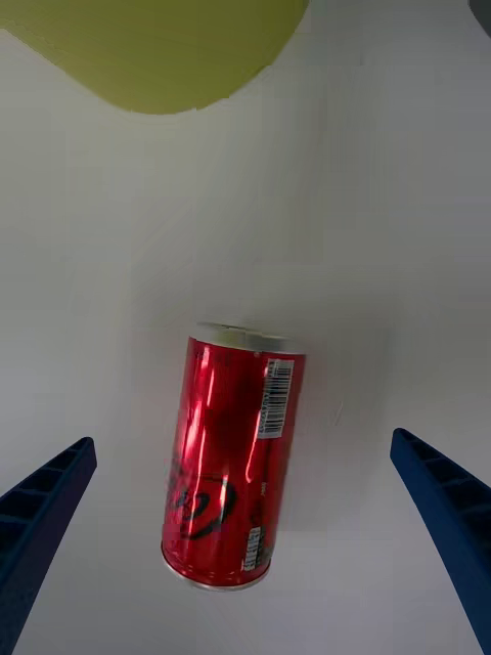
What is the distance between the camera and the can at (234, 455)?
A. 0.230 metres
B. 0.481 metres
C. 0.159 metres
D. 0.332 metres
C
What's the depth to the light green bin at (152, 52)?
A. 0.811 metres
B. 0.094 metres
C. 0.193 metres
D. 0.396 metres
C
What is the depth value of point (326, 288)?
A. 0.360 metres
B. 0.198 metres
C. 0.109 metres
B
Is point (221, 160) in excess of 0.47 metres from the lens?
A. No
B. Yes
A
Point (393, 87) is how far from the camera?
A. 0.103 metres
B. 0.189 metres
B
how far is it the light green bin at (152, 52) to the can at (234, 455)
A. 0.192 metres
B. 0.363 metres
A
What is the depth value of point (474, 183)?
A. 0.345 metres
B. 0.182 metres
C. 0.096 metres
D. 0.051 metres
B
